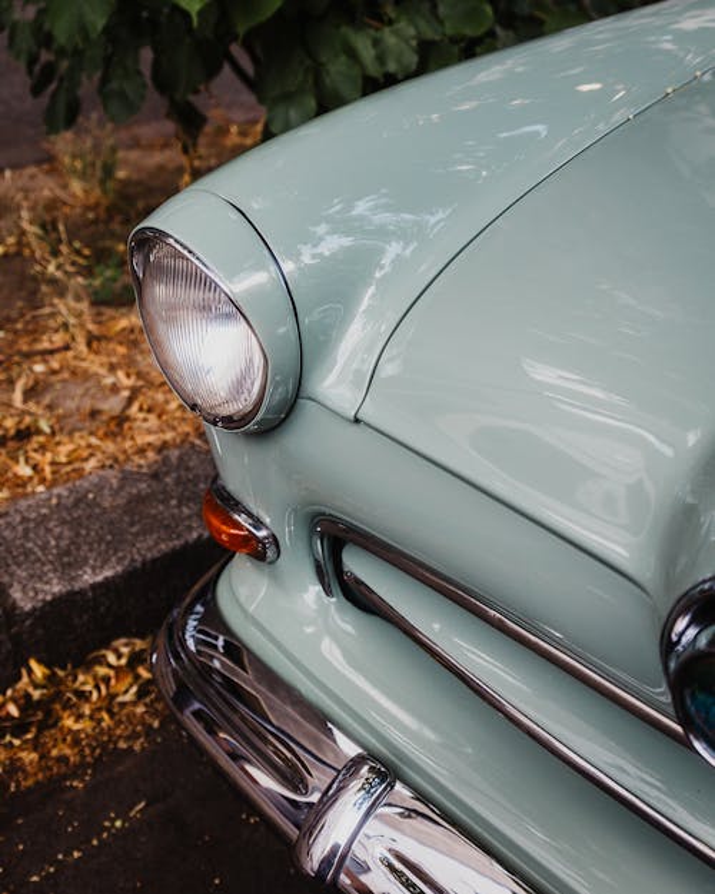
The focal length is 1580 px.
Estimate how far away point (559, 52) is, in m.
1.511
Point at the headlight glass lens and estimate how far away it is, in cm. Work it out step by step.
Location: (198, 333)
Endpoints: (142, 235), (248, 422)
Apparent span = √((248 − 142)² + (422 − 235)²) = 215 px
Real span ≈ 17.9 cm
Distance from the camera = focal length × real span / apparent span = 1580 × 17.9 / 215 = 131.5 cm
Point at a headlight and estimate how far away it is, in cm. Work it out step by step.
Location: (216, 313)
Endpoints: (179, 202), (259, 428)
Apparent span = √((259 − 179)² + (428 − 202)²) = 240 px
Real span ≈ 19.8 cm
Distance from the camera = focal length × real span / apparent span = 1580 × 19.8 / 240 = 130.3 cm
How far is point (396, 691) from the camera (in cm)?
132.2
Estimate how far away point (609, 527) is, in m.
1.130
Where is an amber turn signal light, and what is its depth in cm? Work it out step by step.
Location: (236, 525)
Endpoints: (205, 495), (273, 561)
Apparent span = √((273 − 205)² + (561 − 495)²) = 95 px
Real span ≈ 8.5 cm
Distance from the camera = focal length × real span / apparent span = 1580 × 8.5 / 95 = 141.4 cm
